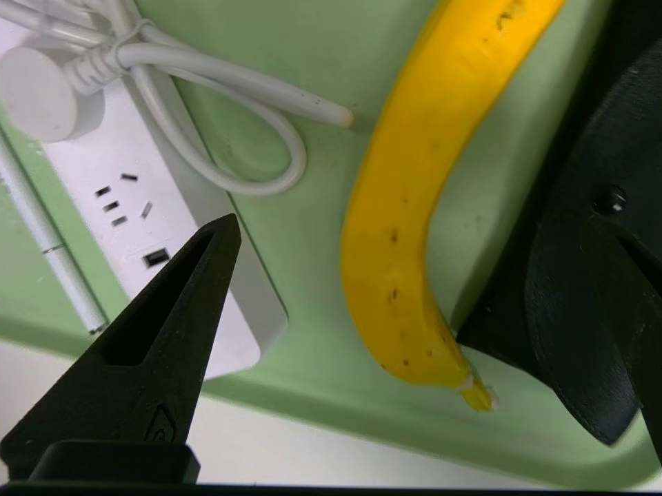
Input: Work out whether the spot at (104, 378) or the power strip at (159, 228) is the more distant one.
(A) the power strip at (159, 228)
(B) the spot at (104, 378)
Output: A
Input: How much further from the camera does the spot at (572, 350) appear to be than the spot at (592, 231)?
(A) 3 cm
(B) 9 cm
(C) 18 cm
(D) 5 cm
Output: D
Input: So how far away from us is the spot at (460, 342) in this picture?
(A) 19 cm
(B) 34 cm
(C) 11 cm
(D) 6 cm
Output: A
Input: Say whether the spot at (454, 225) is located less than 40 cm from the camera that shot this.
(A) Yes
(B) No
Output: A
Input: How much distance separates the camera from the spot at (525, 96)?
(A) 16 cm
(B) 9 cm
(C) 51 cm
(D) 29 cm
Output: A
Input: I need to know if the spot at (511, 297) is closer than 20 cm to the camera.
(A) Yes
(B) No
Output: A
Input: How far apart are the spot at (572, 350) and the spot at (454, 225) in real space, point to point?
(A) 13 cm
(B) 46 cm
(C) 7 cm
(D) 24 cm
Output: C
